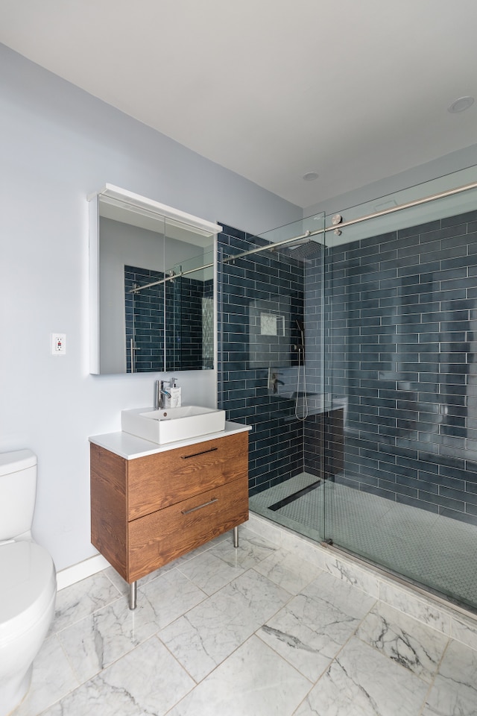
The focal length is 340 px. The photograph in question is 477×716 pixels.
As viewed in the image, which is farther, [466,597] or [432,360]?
[432,360]

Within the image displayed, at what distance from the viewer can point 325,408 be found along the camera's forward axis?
2355 millimetres

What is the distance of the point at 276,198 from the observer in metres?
3.00

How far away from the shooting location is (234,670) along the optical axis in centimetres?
130

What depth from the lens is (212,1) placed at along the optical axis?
1354 millimetres

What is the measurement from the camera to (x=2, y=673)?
99cm

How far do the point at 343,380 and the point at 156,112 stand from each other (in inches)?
78.6

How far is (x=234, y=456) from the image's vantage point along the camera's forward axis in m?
2.03

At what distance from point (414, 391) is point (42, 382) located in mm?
2089

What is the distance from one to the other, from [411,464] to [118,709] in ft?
6.14

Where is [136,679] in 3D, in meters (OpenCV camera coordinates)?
(-0.38, 1.19, 1.26)

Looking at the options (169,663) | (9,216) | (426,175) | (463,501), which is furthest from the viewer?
(426,175)

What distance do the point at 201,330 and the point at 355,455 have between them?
135 cm

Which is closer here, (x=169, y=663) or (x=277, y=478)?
(x=169, y=663)

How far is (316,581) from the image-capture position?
5.96 feet

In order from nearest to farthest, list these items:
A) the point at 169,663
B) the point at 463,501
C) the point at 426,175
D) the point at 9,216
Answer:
the point at 169,663 < the point at 9,216 < the point at 463,501 < the point at 426,175

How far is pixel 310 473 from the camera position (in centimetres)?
246

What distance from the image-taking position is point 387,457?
88.4 inches

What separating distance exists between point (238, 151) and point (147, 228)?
90 centimetres

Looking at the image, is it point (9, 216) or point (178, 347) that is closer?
point (9, 216)

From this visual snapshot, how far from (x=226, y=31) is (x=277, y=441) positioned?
2.42m

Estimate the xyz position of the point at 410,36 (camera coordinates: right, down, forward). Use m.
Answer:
(0.75, -1.40, 1.49)

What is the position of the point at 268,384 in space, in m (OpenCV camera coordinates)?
(0.23, 0.21, 2.67)
